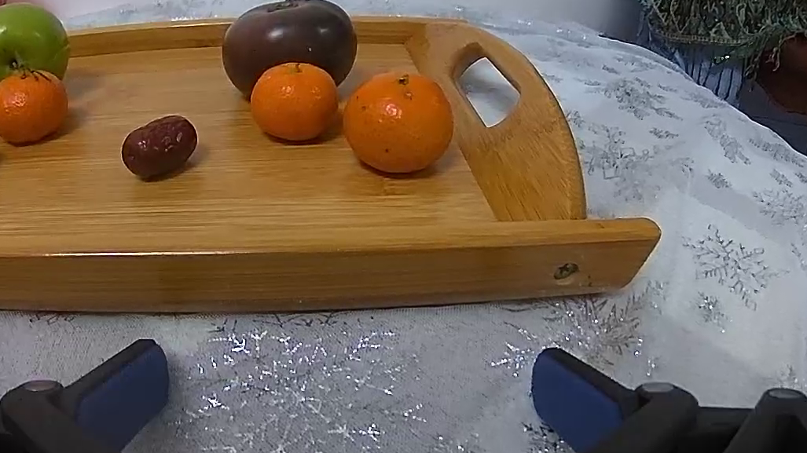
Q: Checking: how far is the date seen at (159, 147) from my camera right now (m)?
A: About 0.217 m.
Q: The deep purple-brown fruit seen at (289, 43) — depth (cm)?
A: About 26.3 cm.
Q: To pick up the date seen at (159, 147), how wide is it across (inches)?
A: About 1.2 in.
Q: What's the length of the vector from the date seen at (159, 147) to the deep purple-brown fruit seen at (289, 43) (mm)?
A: About 83 mm.
